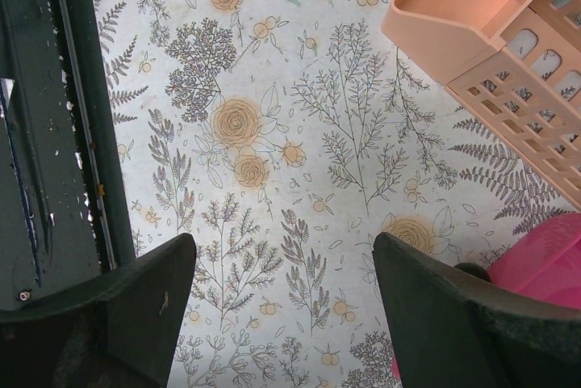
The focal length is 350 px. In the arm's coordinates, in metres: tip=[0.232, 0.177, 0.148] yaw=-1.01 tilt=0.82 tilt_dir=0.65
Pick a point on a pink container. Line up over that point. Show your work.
Pink container: pixel (559, 279)
Where the gripper would land: (302, 208)
Offset right in the image: about 0.204 m
Offset up in the image: about -0.055 m
Image right, in the arm's axes = (cos(yaw), sin(yaw)) = (cos(-1.01), sin(-1.01)) = (0.532, -0.847)
Image up, in the arm's axes = (-sin(yaw), cos(yaw)) = (0.847, 0.532)
Move = offset right * image right + offset up * image up = 0.204 * (0.532, -0.847) + (-0.055) * (0.847, 0.532) = (0.062, -0.202) m
Target = tip + move = (0.232, 0.177) + (0.062, -0.202) = (0.294, -0.025) m
Distance to move = sqrt(0.062^2 + (-0.202)^2) = 0.211 m
Already lined up (within 0.02 m)? 0.211 >= 0.02, so no
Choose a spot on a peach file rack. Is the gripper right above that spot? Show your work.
Peach file rack: pixel (545, 61)
Where the gripper would land: (302, 208)
Offset right in the image: about 0.186 m
Offset up in the image: about 0.114 m
Image right, in the arm's axes = (cos(yaw), sin(yaw)) = (cos(-1.01), sin(-1.01)) = (0.532, -0.847)
Image up, in the arm's axes = (-sin(yaw), cos(yaw)) = (0.847, 0.532)
Move = offset right * image right + offset up * image up = 0.186 * (0.532, -0.847) + 0.114 * (0.847, 0.532) = (0.196, -0.097) m
Target = tip + move = (0.232, 0.177) + (0.196, -0.097) = (0.428, 0.080) m
Distance to move = sqrt(0.196^2 + (-0.097)^2) = 0.219 m
Lined up (within 0.02 m)? 0.219 >= 0.02, so no
